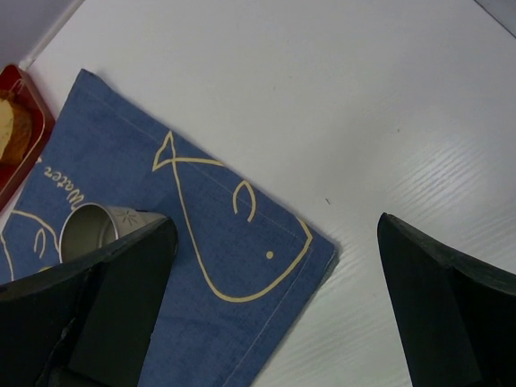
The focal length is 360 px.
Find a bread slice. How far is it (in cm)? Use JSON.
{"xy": [14, 117], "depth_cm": 49.7}
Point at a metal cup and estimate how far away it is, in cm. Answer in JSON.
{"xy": [94, 225], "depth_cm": 34.7}
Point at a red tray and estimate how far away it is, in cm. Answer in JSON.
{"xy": [14, 80], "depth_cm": 53.7}
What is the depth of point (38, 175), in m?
0.476
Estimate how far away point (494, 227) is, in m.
0.256
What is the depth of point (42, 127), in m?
0.495
